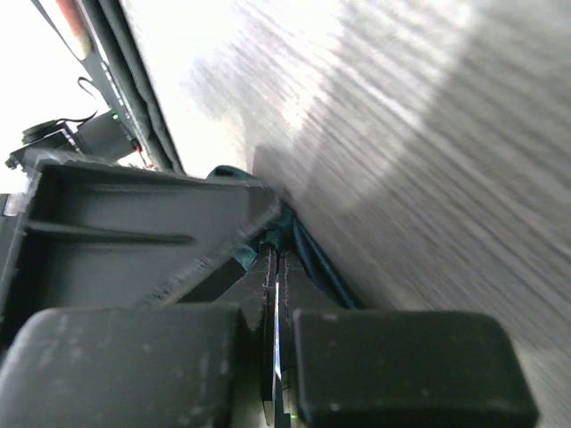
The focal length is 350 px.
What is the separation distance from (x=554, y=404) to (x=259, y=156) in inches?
4.50

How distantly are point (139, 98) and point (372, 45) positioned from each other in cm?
23.5

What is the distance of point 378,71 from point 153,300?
3.61 inches

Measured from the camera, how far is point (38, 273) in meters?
0.109

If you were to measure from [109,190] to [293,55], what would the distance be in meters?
0.082

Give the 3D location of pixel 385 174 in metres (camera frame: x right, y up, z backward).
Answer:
(0.022, 0.009, -0.079)

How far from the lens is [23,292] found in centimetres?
10.2

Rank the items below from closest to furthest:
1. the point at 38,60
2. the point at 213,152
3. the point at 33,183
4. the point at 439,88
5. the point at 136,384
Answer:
the point at 136,384 → the point at 439,88 → the point at 33,183 → the point at 213,152 → the point at 38,60

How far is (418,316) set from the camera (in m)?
0.034

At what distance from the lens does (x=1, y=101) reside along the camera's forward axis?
617 millimetres

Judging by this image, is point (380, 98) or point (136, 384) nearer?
point (136, 384)

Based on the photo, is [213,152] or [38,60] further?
[38,60]

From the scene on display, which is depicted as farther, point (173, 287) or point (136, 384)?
point (173, 287)

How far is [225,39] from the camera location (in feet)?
0.359

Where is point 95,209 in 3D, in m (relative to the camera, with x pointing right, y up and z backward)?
(-0.066, 0.002, -0.120)

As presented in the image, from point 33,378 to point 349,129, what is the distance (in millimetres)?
71

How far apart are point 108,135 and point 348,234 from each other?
1.425 ft

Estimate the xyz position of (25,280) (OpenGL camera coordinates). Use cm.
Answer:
(-7.8, -2.0, -10.3)

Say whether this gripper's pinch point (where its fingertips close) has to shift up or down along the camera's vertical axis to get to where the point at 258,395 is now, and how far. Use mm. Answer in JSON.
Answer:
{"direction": "down", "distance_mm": 17}

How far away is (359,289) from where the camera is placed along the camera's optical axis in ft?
0.418

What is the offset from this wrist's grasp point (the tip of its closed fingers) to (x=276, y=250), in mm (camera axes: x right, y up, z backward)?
(-1, 4, 13)

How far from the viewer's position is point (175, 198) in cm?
12.5

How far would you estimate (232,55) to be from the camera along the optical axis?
11.1 centimetres

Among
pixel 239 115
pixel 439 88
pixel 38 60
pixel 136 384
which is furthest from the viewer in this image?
pixel 38 60

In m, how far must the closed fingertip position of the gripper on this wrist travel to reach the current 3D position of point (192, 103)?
0.094

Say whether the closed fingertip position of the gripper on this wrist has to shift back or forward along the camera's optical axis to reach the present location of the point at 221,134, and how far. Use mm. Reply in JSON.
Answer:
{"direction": "forward", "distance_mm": 19}

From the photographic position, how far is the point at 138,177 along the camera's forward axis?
12.4 centimetres
